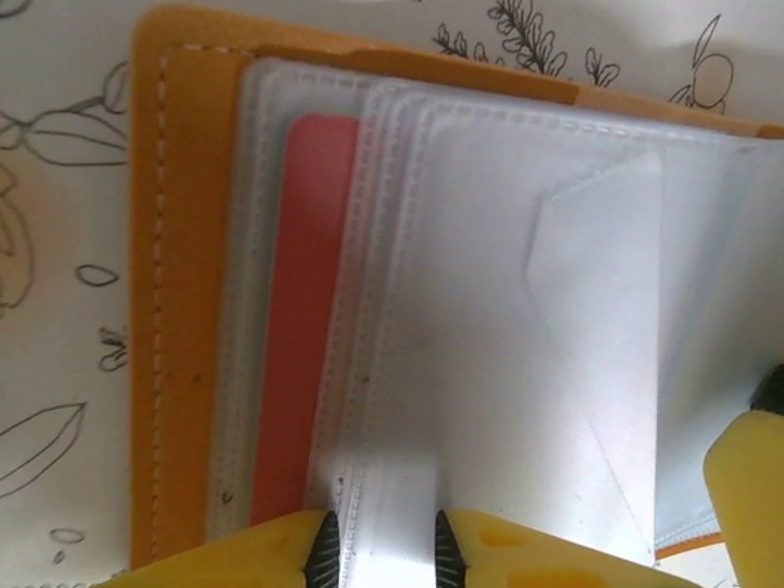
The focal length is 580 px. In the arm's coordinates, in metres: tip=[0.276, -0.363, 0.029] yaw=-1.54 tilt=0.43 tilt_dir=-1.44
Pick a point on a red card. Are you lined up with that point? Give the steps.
Red card: pixel (299, 321)
Where the gripper would land: (384, 530)
Error right in the picture ≈ -0.011 m
Error up in the picture ≈ 0.038 m
Picture right, in the arm's axes = (cos(yaw), sin(yaw)) = (cos(-1.54), sin(-1.54)) = (0.031, -1.000)
Picture up, in the arm's axes = (-sin(yaw), cos(yaw)) = (1.000, 0.031)
Move = error right × picture right + error up × picture up = -0.011 × (0.031, -1.000) + 0.038 × (1.000, 0.031) = (0.038, 0.012) m
Target = tip + move = (0.276, -0.363) + (0.038, 0.012) = (0.314, -0.351) m
Distance to move = √(0.038² + 0.012²) = 0.040 m
Lined up (within 0.02 m)? 0.040 ≥ 0.02, so no
